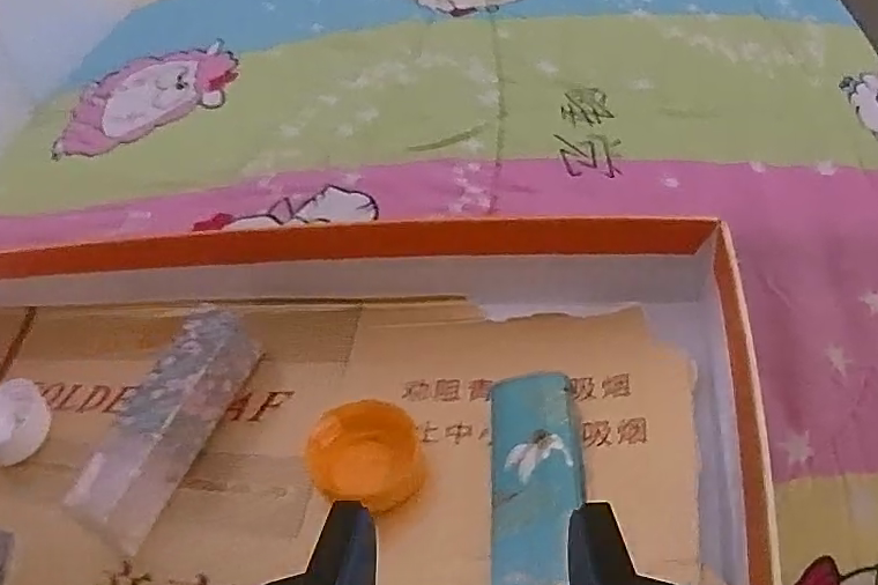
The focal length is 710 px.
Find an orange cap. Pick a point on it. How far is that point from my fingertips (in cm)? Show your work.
Where the fingertips would meet: pixel (483, 533), depth ≈ 12.9 cm
Orange cap: pixel (364, 454), depth ≈ 18.6 cm
Forward = object depth − fingertip depth = 18.6 − 12.9 = 5.7 cm
Right of the fingertips ≈ -3.1 cm
Down from the fingertips ≈ -0.5 cm
Straight-line distance = √(forward² + right² + down²) = √(5.7² + (-3.1)² + (-0.5)²) = 6.5 cm
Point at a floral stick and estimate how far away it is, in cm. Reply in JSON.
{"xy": [168, 430], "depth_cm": 18.3}
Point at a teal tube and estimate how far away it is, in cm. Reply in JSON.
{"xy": [533, 530], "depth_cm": 15.9}
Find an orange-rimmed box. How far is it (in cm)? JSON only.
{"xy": [743, 355], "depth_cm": 16.2}
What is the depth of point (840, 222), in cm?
22.8
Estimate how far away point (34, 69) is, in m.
0.39
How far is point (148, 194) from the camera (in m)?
0.29
